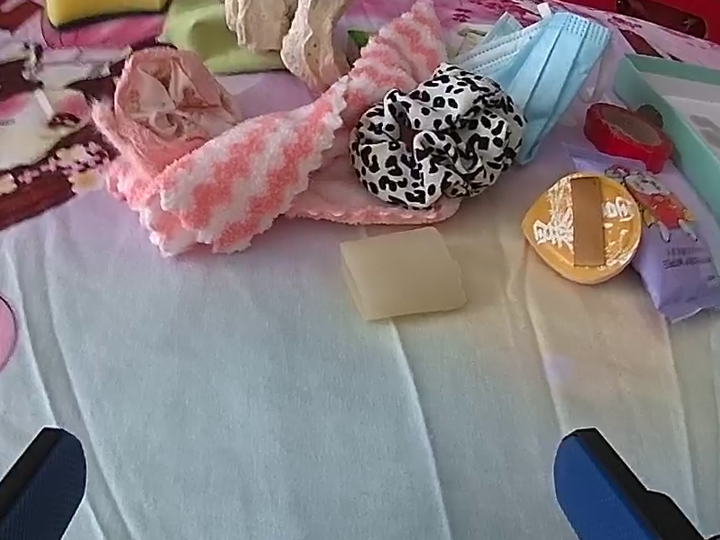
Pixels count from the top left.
Query: Tapping the pink scrunchie located at (166, 97) on its left side as the camera sees it: will that move the pink scrunchie located at (166, 97) away from the beige foam block located at (400, 276)?
Result: No.
Query: Starting at the middle of the photo, does the path to the blue face mask head towards or away from the left border?
Result: Away from.
Query: If this image were projected onto a thin translucent screen, which side of the blue face mask would the pink scrunchie located at (166, 97) seem to be on, right or left, to someone standing beside the projector?
Result: Left.
